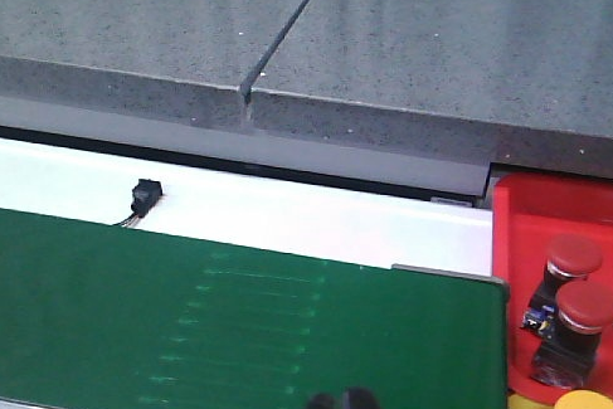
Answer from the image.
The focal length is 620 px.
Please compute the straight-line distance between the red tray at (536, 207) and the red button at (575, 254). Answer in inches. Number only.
6.2
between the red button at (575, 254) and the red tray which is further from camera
red tray
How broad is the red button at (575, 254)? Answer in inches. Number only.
1.4
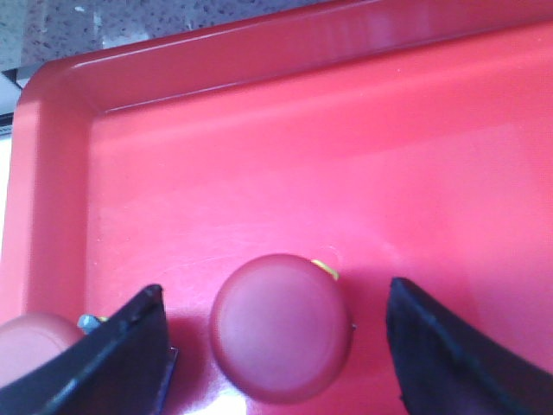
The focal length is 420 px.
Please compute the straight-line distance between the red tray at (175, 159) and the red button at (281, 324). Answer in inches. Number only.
5.3
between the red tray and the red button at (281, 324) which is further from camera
red tray
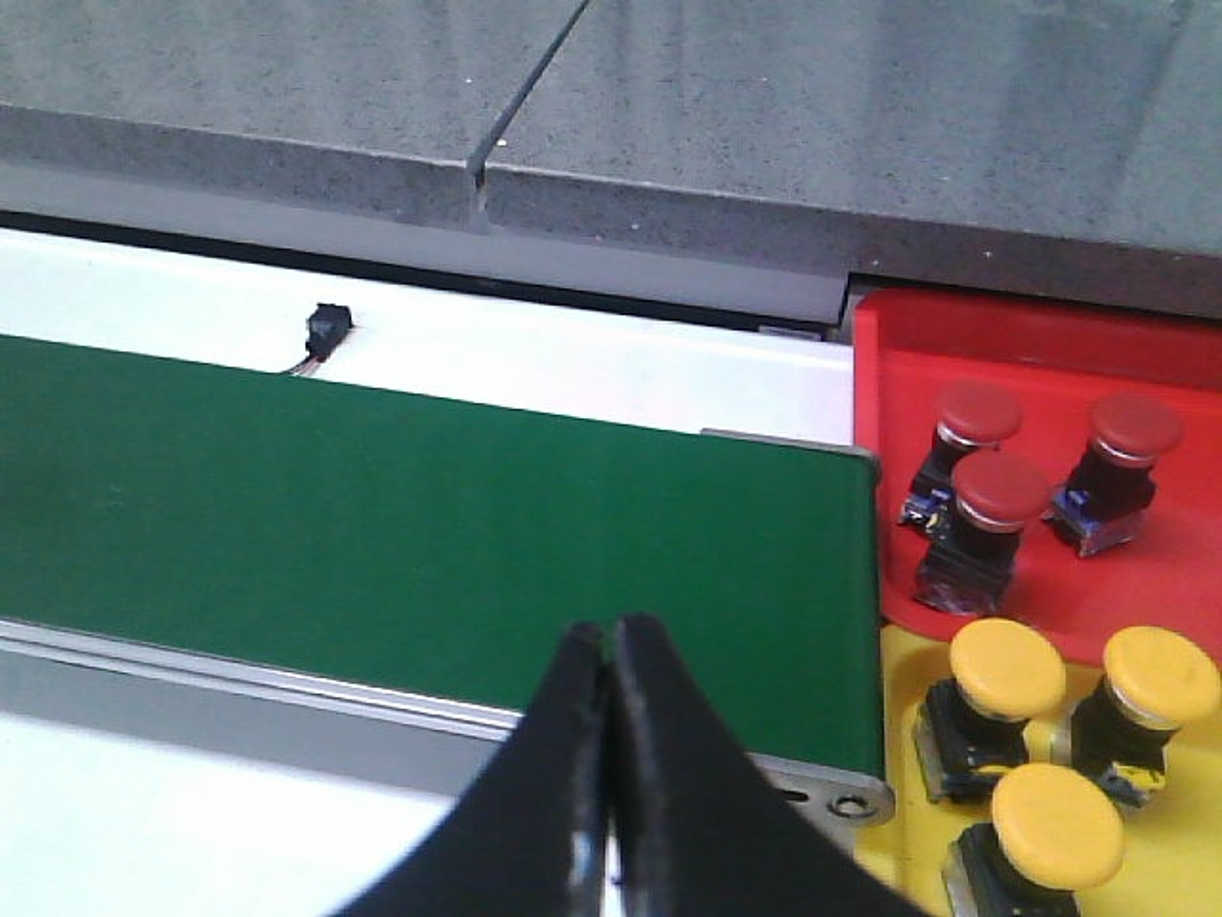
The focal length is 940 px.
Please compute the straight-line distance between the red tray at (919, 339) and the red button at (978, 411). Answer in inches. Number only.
6.2
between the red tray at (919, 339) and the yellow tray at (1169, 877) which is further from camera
red tray
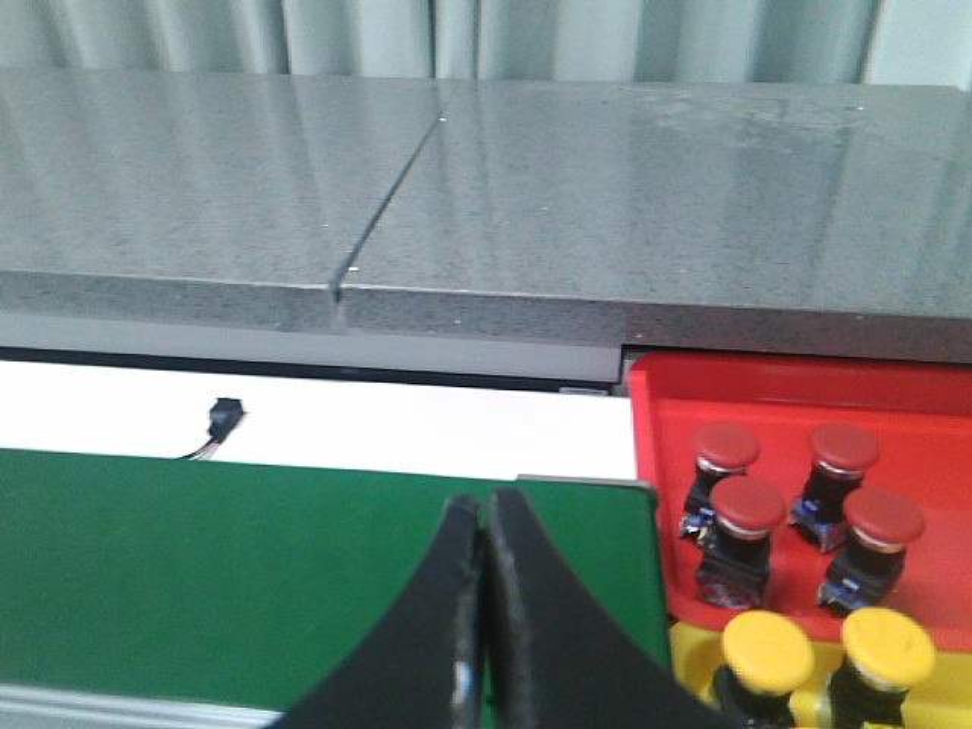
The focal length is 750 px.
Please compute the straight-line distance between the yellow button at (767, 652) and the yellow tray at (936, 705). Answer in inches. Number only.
5.1
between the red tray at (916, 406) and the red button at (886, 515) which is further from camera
red tray
